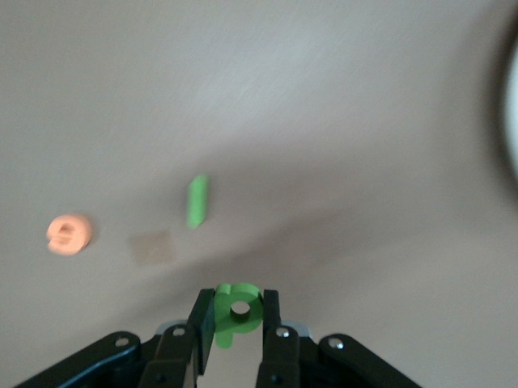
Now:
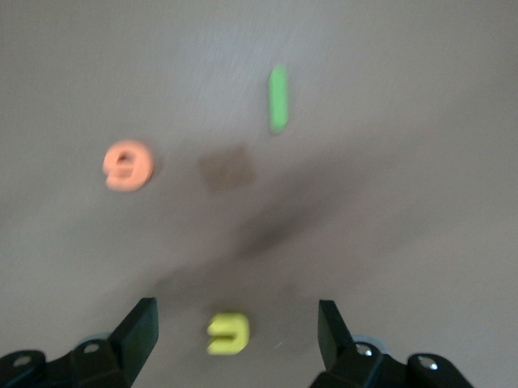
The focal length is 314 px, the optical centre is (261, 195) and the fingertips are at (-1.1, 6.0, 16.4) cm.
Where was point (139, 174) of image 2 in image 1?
[76, 242]
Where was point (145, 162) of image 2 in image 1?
[82, 234]
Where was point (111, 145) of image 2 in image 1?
[55, 218]
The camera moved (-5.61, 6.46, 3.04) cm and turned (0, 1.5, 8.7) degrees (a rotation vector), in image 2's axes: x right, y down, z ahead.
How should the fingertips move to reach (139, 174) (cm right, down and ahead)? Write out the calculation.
In image 1: (76, 242)
Lens distortion: small
With the camera's turn undone = (76, 242) rotated by (0, -1.5, -8.7) degrees = (74, 271)
Parallax in y = 271 - 174 = 97 px
Pixels from centre = 271 - 195 = 76 px
Depth = (focal length × move down - pixels from centre × move ahead) / parallax = (314 × 6.46 - 76 × 3.04) / 97 = (2028.44 - 231.04) / 97 = 1797.4 / 97 = 18.5 cm
Right of the camera = (x - centre x) × depth / focal length = (139 - 261) × 18.5 / 314 = -7.2 cm
Down from the camera = (y - centre y) × depth / focal length = (174 - 195) × 18.5 / 314 = -1.2 cm
From the fingertips = (right, down, depth) - fingertips = (-7.2, -1.2, 18.5) - (-1.1, 6.0, 16.4) = (-6.1, -7.2, 2.1) cm
Would closing now pinch that exact spot? no
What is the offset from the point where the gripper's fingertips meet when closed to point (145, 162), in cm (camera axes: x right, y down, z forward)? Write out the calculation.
In image 1: (82, 234)
Lens distortion: small
With the camera's turn undone = (82, 234) rotated by (0, -1.5, -8.7) degrees = (79, 262)
Parallax in y = 262 - 162 = 100 px
Pixels from centre = 262 - 195 = 67 px
Depth = (focal length × move down - pixels from centre × move ahead) / parallax = (314 × 6.46 - 67 × 3.04) / 100 = (2028.44 - 203.68) / 100 = 1824.76 / 100 = 18.2 cm
Right of the camera = (x - centre x) × depth / focal length = (145 - 261) × 18.2 / 314 = -6.7 cm
Down from the camera = (y - centre y) × depth / focal length = (162 - 195) × 18.2 / 314 = -1.9 cm
From the fingertips = (right, down, depth) - fingertips = (-6.7, -1.9, 18.2) - (-1.1, 6.0, 16.4) = (-5.6, -7.9, 1.8) cm
Would closing now pinch that exact spot? no
